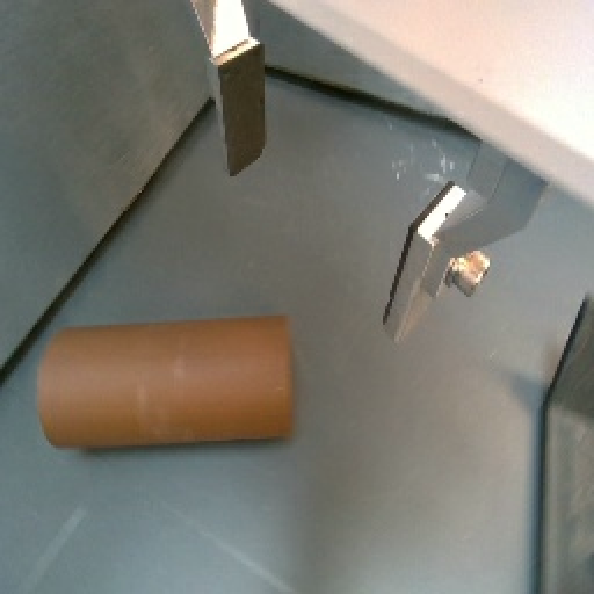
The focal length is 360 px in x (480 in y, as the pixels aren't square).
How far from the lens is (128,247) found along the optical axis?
22.5 centimetres

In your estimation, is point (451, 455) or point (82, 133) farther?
point (82, 133)

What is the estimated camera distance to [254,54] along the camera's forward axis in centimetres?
13.0

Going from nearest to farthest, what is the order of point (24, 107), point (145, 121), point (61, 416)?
point (61, 416)
point (24, 107)
point (145, 121)

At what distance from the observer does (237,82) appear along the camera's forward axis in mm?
133

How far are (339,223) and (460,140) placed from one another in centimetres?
11.4

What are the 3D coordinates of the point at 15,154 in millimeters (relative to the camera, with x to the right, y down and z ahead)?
(-147, -58, 192)

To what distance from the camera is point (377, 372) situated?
7.26 inches

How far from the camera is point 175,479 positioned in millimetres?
163

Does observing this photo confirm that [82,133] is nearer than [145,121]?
Yes

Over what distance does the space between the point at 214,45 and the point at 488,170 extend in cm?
9.4

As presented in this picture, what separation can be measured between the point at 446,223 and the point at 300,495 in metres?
0.105

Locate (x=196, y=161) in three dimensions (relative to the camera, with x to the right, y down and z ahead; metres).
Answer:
(-0.067, -0.075, 0.261)

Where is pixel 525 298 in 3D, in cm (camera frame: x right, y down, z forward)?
(13.3, -0.1, 20.3)

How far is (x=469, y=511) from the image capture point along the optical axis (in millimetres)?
154

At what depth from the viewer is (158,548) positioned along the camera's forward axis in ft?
0.494

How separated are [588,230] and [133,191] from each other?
0.947 feet

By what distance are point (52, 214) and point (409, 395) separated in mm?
206

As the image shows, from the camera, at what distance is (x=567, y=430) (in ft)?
0.532

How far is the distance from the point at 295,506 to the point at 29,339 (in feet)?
0.521

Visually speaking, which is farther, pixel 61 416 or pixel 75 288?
pixel 75 288

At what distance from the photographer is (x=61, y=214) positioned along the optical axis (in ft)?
0.671

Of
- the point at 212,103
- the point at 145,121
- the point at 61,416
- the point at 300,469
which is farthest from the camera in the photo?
the point at 212,103
